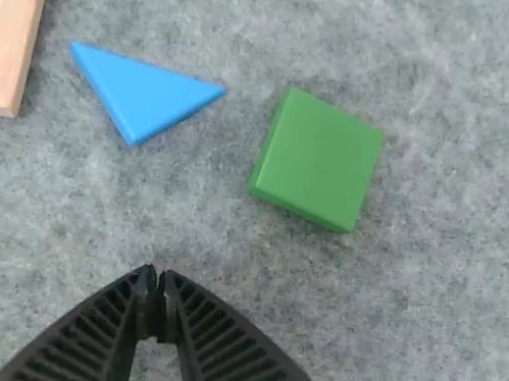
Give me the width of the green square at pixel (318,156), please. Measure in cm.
about 3.6 centimetres

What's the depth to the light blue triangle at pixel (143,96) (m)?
about 0.136 metres

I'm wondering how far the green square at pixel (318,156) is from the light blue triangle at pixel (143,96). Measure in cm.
about 5.7 centimetres

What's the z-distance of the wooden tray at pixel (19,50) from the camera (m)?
about 0.129 metres

